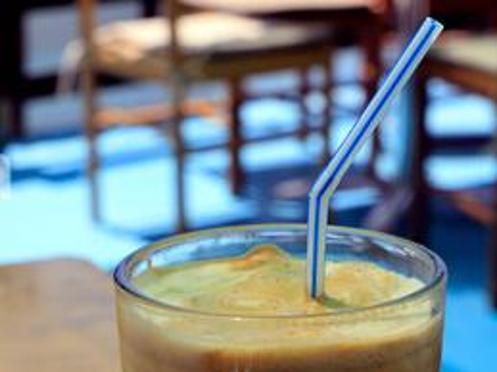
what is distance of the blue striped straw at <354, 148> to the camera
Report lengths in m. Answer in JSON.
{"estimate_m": 0.514}
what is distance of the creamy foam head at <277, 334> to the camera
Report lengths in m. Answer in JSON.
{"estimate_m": 0.505}
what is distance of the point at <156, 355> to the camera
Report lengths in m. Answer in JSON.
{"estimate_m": 0.520}
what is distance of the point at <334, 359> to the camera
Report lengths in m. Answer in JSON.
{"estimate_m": 0.506}
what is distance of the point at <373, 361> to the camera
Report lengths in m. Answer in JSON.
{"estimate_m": 0.510}
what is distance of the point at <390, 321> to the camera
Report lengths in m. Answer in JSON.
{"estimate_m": 0.513}
